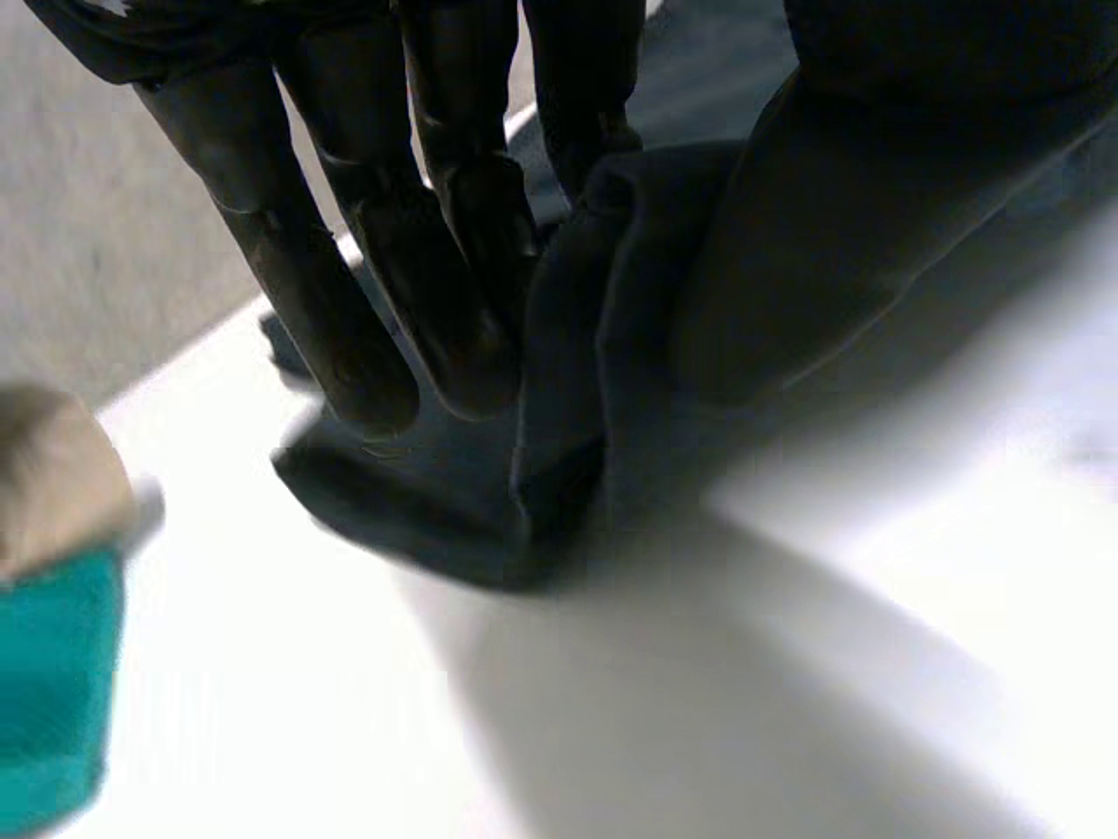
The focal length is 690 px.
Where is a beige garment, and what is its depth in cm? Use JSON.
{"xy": [67, 499], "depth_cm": 30.5}
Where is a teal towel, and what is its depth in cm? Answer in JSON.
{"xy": [60, 619], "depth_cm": 26.4}
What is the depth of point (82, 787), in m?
0.213
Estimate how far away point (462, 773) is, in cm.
16.4
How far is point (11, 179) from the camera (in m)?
0.547
